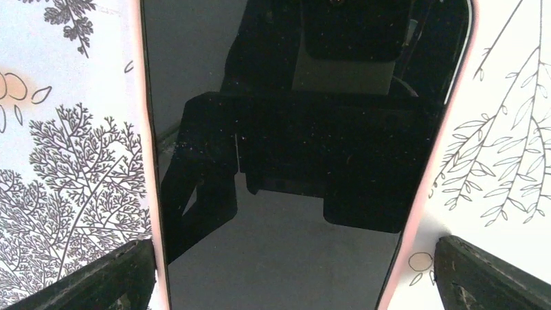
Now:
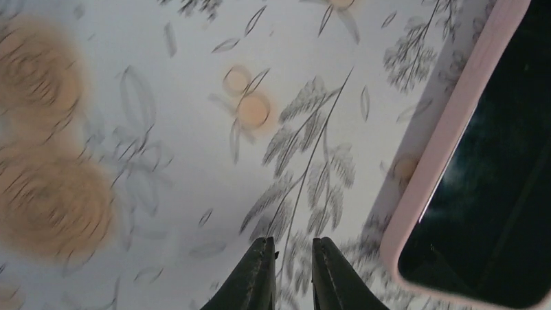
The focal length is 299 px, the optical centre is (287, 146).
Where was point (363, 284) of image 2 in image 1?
on the gripper
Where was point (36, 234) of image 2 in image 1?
out of view
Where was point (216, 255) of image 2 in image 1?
out of view
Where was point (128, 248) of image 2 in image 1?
out of view
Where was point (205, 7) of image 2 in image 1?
out of view
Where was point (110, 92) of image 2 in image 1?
out of view
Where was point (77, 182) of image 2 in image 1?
out of view
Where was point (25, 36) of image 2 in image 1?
out of view
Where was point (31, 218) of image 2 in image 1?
out of view
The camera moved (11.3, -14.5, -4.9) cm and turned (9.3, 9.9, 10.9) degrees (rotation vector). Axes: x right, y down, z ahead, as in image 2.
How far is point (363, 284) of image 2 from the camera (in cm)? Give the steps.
Same point in image 1: it moves with the camera, so can't triangulate
Depth by eye: about 6.2 cm
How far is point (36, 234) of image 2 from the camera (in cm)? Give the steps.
Same point in image 1: out of view, so can't triangulate
Depth by eye: about 10.3 cm
